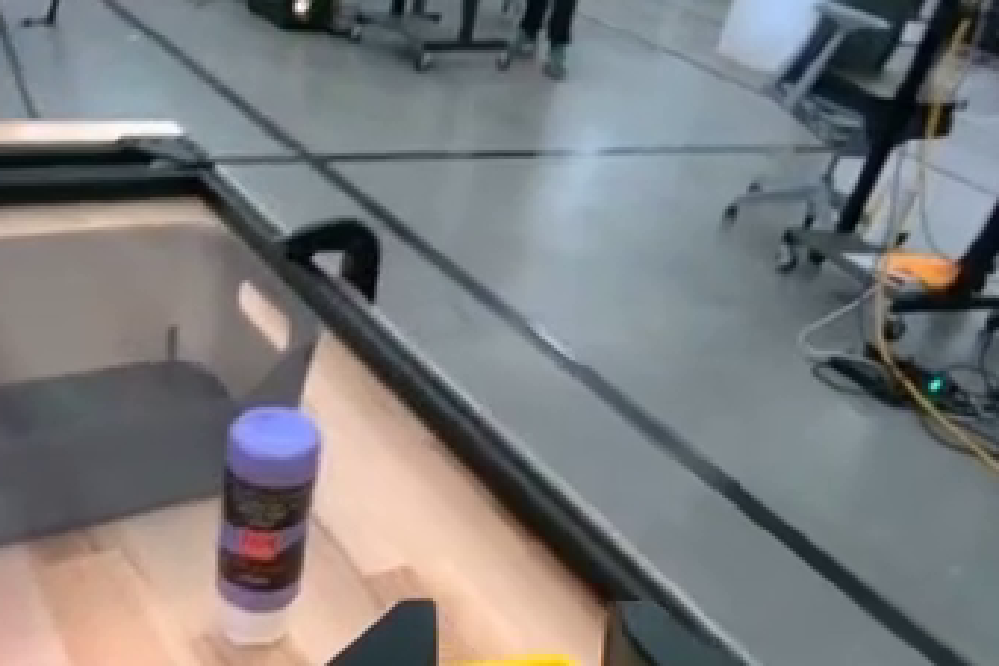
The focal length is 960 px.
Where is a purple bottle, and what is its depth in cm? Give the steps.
Pixel: (272, 455)
Edges: (224, 522), (303, 529)
Span in the image = √((303 - 224)² + (529 - 522)²) = 79 px
Actual span ≈ 2.9 cm
Distance = focal length · actual span / span in the image = 960 · 2.9 / 79 = 35.2 cm
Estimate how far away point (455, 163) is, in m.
3.704
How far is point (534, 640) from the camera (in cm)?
42.8
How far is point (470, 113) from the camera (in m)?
4.261
